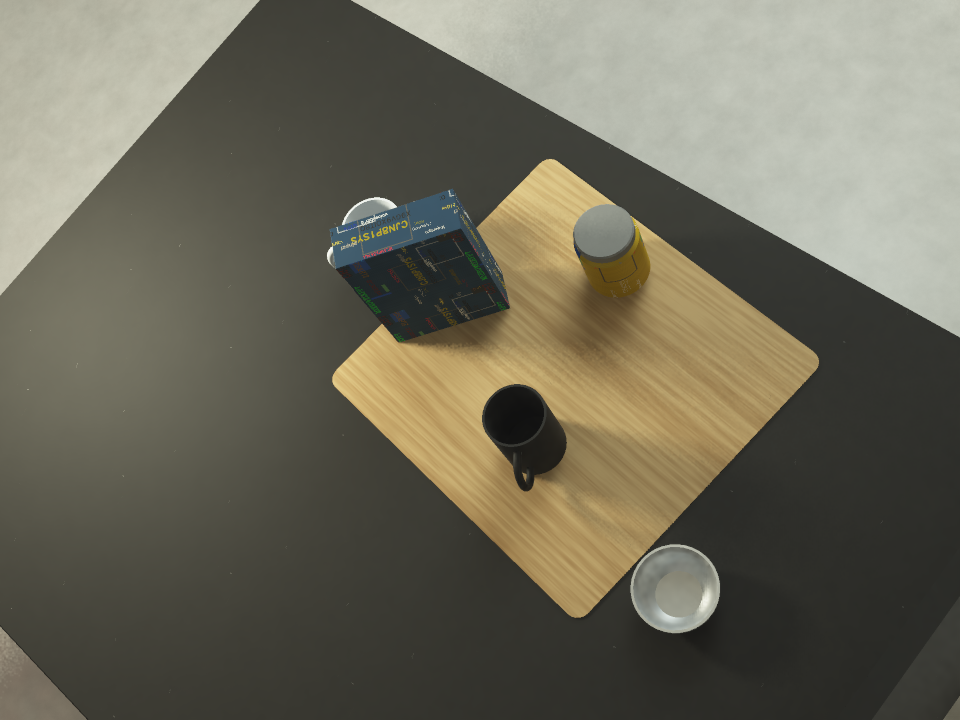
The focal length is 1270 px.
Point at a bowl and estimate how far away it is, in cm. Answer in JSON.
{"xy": [675, 588], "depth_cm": 146.7}
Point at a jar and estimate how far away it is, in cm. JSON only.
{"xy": [611, 250], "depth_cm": 153.6}
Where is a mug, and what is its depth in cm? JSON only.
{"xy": [520, 423], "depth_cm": 159.9}
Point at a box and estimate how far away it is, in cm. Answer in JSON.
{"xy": [420, 266], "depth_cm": 153.3}
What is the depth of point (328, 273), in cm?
177.6
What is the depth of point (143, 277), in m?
1.865
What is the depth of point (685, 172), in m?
2.412
